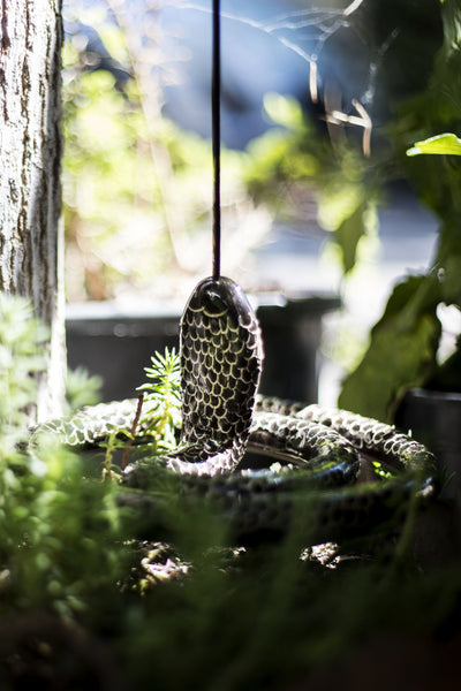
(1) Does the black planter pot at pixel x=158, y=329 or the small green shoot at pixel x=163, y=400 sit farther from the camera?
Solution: The black planter pot, I'd say.
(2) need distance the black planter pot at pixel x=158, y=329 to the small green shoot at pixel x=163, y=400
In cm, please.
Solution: About 45.5 cm.
